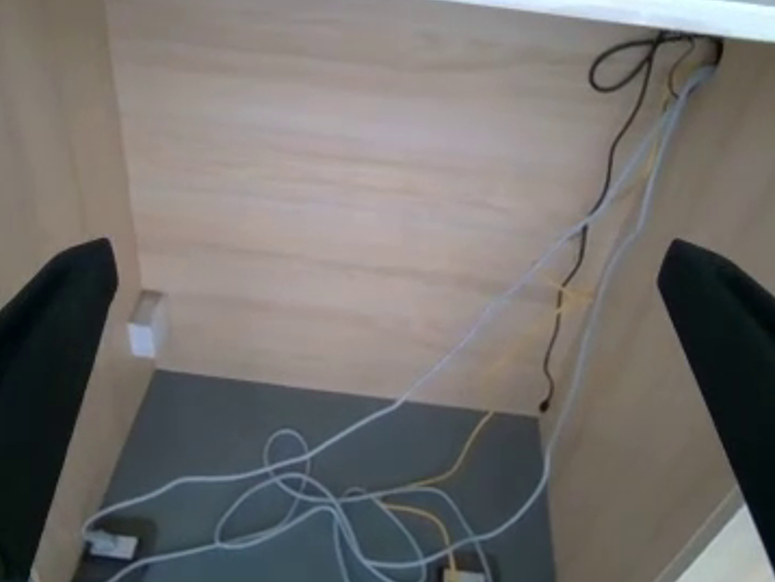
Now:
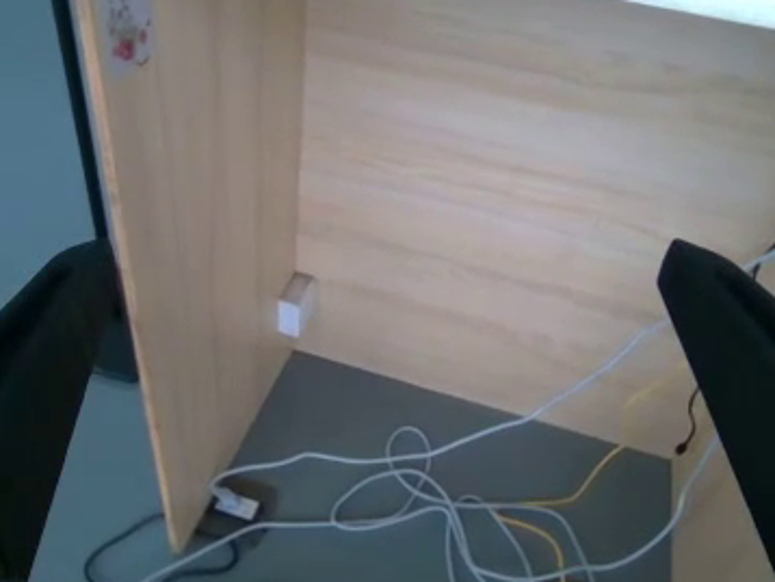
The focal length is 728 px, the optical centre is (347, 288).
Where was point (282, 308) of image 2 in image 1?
[133, 330]
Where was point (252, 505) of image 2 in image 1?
[130, 542]
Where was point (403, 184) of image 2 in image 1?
[239, 188]
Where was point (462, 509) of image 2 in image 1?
[347, 504]
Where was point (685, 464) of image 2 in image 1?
[549, 420]
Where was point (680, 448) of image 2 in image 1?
[544, 406]
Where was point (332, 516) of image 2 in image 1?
[216, 537]
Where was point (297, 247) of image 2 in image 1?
[140, 265]
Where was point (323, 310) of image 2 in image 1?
[178, 325]
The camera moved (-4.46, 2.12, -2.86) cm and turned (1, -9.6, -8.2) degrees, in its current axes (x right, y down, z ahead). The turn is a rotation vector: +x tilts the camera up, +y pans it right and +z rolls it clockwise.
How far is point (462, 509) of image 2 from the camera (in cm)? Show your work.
In image 1: (347, 504)
Lens distortion: small
Without the rotation = (347, 504) rotated by (-1, 9.6, 8.2) degrees = (438, 527)
Disparity in x = 438 - 462 = -24 px
Pixels from centre = 438 - 347 = 91 px
Depth = (focal length * move right - pixels from centre * move ahead) / disparity = (728 * (-4.46) - 91 * (-2.86)) / (-24) = (-3246.88 - (-260.26)) / (-24) = -2986.62 / (-24) = 124.4 cm
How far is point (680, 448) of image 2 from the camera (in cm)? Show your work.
In image 1: (544, 406)
Lens distortion: small
Without the rotation = (544, 406) rotated by (-1, 9.6, 8.2) degrees = (661, 464)
Disparity in x = 661 - 680 = -19 px
Pixels from centre = 661 - 347 = 314 px
Depth = (focal length * move right - pixels from centre * move ahead) / disparity = (728 * (-4.46) - 314 * (-2.86)) / (-19) = (-3246.88 - (-898.04)) / (-19) = -2348.84 / (-19) = 123.6 cm
